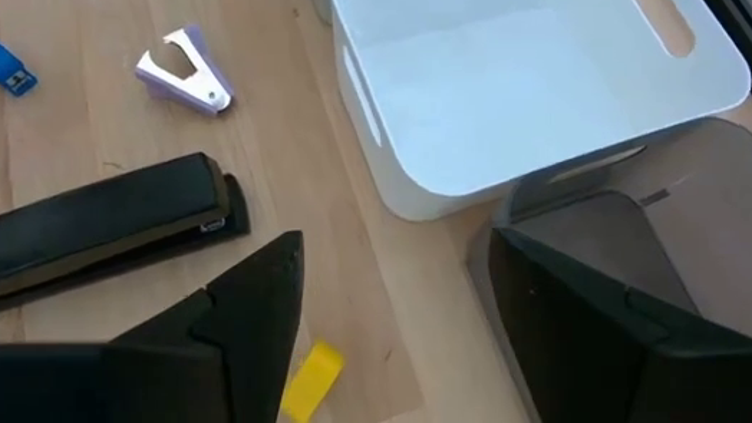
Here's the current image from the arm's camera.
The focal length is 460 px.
So, the black stapler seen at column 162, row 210 or the white bin seen at column 513, row 72, which would you say is farther from the gripper's fingertips?
white bin
Would moving right or moving left take the gripper away from the grey bin seen at column 675, row 212?
left
Considering only the image's vertical axis, to reach the white bin seen at column 513, row 72, which way does the grey bin seen at column 675, row 212 need to move?
up
